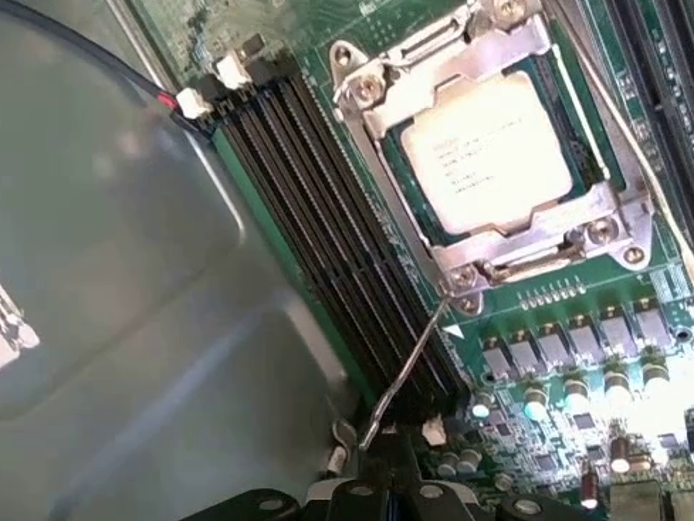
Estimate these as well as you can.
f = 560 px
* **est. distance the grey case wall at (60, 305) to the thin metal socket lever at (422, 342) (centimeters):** 12
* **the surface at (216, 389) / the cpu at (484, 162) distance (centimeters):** 11
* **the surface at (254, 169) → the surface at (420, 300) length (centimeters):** 8
